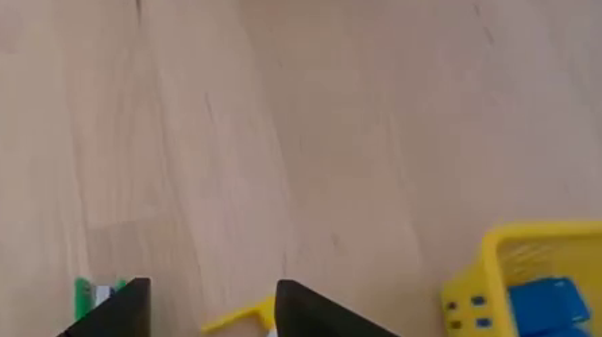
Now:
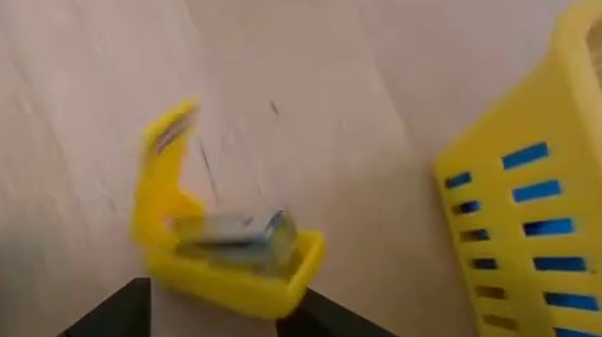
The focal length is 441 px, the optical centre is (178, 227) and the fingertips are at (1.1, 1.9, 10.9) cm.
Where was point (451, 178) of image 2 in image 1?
[448, 304]
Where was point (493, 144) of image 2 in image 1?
[466, 288]
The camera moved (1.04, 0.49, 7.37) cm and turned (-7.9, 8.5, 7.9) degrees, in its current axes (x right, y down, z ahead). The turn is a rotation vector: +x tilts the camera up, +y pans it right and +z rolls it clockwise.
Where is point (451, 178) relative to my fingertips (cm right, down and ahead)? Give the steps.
In image 1: (448, 304)
Lens distortion: small
Without the rotation = (448, 304) rotated by (7.9, -8.5, -7.9) degrees = (366, 209)
Disparity in x = 366 − 451 = -85 px
Pixels from centre = 366 − 178 = 188 px
Depth = (focal length × move right − pixels from centre × move ahead) ÷ disparity = (441 × 1.04 − 188 × 7.37) ÷ (-85) = (458.64 − 1385.56) ÷ (-85) = -926.92 ÷ (-85) = 10.9 cm
Right of the camera = (x − centre x) × depth ÷ focal length = (451 − 178) × 10.9 ÷ 441 = 6.7 cm
Down from the camera = (y − centre y) × depth ÷ focal length = (178 − 227) × 10.9 ÷ 441 = -1.2 cm
From the fingertips = (right, down, depth) − fingertips = (6.7, -1.2, 10.9) − (1.1, 1.9, 10.9) = (5.6, -3.1, 0.0) cm
Is that point where the fingertips would close? no
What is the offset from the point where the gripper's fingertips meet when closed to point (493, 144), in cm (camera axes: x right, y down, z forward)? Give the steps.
In image 1: (466, 288)
Lens distortion: small
Without the rotation = (466, 288) rotated by (7.9, -8.5, -7.9) degrees = (381, 192)
Disparity in x = 381 − 493 = -112 px
Pixels from centre = 381 − 178 = 203 px
Depth = (focal length × move right − pixels from centre × move ahead) ÷ disparity = (441 × 1.04 − 203 × 7.37) ÷ (-112) = (458.64 − 1496.11) ÷ (-112) = -1037.47 ÷ (-112) = 9.3 cm
Right of the camera = (x − centre x) × depth ÷ focal length = (493 − 178) × 9.3 ÷ 441 = 6.6 cm
Down from the camera = (y − centre y) × depth ÷ focal length = (144 − 227) × 9.3 ÷ 441 = -1.8 cm
From the fingertips = (right, down, depth) − fingertips = (6.6, -1.8, 9.3) − (1.1, 1.9, 10.9) = (5.5, -3.7, -1.6) cm
Is that point where the fingertips would close? no
